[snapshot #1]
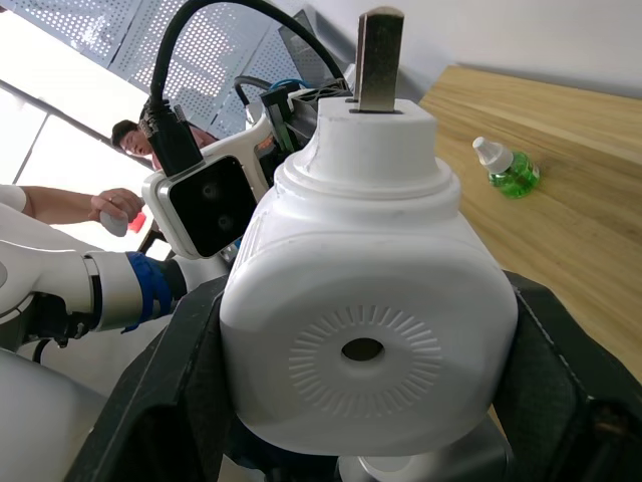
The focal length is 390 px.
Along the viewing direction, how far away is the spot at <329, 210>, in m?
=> 0.070 meters
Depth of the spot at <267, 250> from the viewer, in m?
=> 0.068 meters
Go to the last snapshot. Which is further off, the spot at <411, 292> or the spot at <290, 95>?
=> the spot at <290, 95>
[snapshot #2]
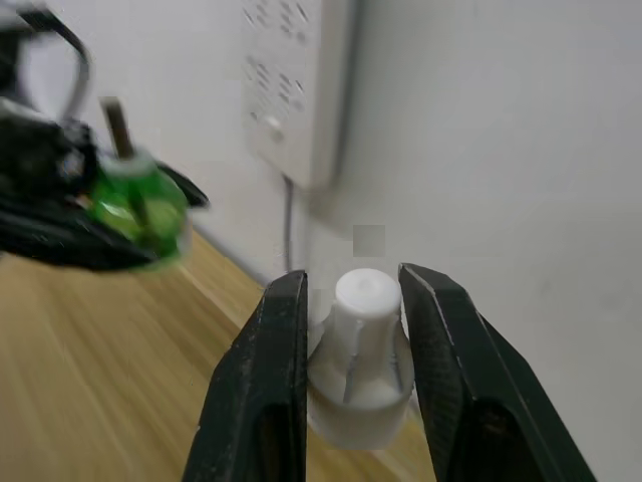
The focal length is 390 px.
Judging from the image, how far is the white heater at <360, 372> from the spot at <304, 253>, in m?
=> 0.303 meters
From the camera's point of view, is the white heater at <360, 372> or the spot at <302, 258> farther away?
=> the spot at <302, 258>
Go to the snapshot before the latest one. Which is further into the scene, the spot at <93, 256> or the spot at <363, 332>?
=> the spot at <93, 256>
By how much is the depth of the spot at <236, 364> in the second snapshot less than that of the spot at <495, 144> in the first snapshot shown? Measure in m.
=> 0.328 meters
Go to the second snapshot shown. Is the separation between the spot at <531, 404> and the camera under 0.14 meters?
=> yes
